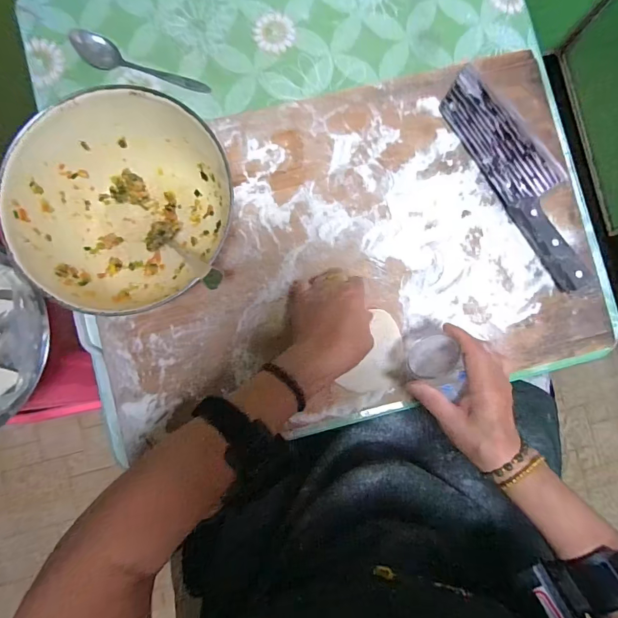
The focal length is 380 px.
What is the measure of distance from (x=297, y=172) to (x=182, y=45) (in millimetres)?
212

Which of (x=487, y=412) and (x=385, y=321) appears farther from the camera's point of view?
(x=385, y=321)

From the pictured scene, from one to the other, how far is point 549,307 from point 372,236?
21.4cm

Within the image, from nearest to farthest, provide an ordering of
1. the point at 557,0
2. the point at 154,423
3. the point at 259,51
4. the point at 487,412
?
the point at 487,412, the point at 154,423, the point at 259,51, the point at 557,0

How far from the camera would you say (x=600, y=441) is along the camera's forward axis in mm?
922

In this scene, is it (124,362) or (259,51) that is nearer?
(124,362)

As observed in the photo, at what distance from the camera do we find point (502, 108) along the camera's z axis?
44.1 cm

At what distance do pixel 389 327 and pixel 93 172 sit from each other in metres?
0.360

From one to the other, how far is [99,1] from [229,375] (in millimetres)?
479

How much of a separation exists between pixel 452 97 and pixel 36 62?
0.495 metres

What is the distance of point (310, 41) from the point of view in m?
0.474

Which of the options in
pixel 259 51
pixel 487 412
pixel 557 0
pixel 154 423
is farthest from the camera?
pixel 557 0

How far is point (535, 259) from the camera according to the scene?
430mm

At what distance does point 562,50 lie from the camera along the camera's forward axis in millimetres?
859

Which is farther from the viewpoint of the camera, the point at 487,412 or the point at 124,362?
the point at 124,362

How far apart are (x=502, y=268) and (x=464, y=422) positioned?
0.617 ft

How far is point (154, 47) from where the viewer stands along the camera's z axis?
47.3cm

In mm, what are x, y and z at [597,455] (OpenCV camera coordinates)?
(708, 360, 918)

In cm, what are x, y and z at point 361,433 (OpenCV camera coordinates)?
(6.9, 16.3, 49.5)

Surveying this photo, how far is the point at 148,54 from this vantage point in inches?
18.60

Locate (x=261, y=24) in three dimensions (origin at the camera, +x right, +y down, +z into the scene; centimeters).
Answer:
(-5.6, -34.2, 47.4)

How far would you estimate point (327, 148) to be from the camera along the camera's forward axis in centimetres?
44.3

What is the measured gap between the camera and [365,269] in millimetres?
430
